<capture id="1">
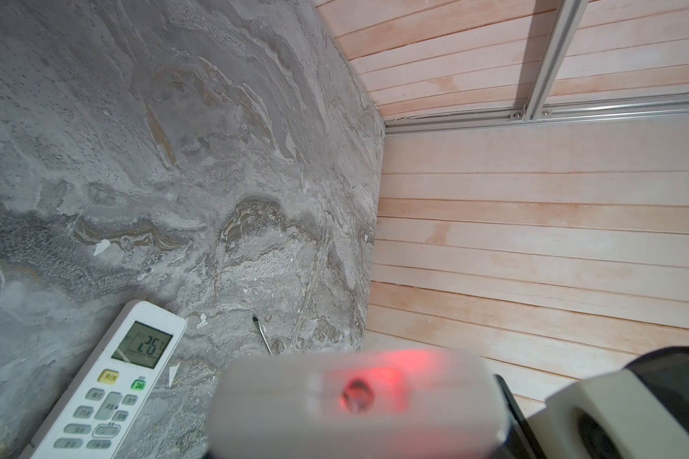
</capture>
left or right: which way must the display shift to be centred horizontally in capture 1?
Right
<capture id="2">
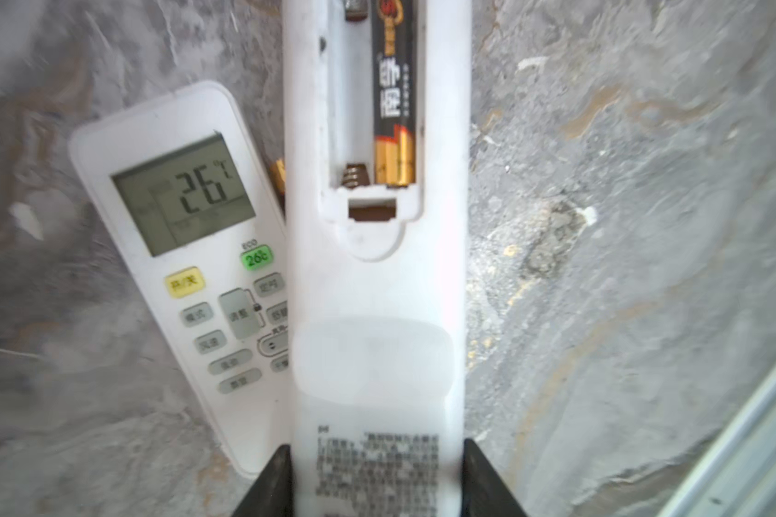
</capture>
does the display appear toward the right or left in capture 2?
Left
